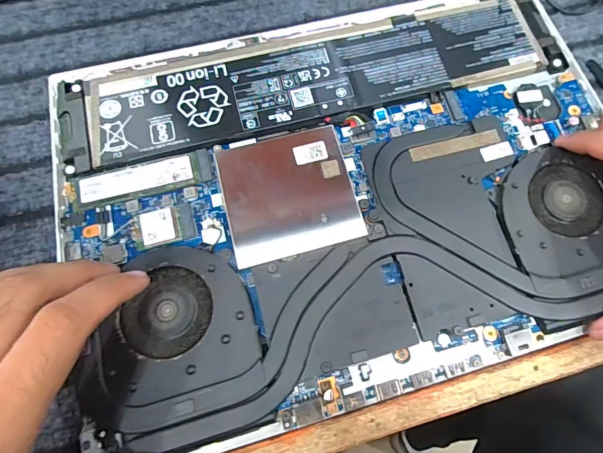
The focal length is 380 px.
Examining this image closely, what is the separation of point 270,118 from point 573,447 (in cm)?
46.6

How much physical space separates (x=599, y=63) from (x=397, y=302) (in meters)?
0.248

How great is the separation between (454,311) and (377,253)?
0.054 m

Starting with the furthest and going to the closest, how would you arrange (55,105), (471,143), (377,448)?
(377,448), (55,105), (471,143)

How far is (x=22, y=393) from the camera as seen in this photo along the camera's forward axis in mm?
146

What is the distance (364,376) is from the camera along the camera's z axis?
21.1cm

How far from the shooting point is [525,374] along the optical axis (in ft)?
0.745

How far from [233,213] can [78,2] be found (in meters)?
0.219

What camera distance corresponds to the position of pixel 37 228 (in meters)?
0.261

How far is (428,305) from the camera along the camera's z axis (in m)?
0.214

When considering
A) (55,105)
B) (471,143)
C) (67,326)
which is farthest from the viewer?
(55,105)

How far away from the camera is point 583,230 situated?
0.221 m

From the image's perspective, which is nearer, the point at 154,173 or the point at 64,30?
the point at 154,173

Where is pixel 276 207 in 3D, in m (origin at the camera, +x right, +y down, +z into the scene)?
(-0.014, -0.011, 0.232)

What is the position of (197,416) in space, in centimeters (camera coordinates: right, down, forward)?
(-5.2, 9.7, 20.5)

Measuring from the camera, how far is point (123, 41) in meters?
0.293

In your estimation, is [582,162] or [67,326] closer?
[67,326]

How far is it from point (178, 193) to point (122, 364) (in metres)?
0.099

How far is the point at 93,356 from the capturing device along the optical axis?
214 mm

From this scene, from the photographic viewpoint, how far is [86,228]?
0.783ft

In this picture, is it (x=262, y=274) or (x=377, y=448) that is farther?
(x=377, y=448)

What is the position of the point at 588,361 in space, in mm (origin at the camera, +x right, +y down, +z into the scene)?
(181, 85, 228)

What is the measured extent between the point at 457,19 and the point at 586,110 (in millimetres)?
110
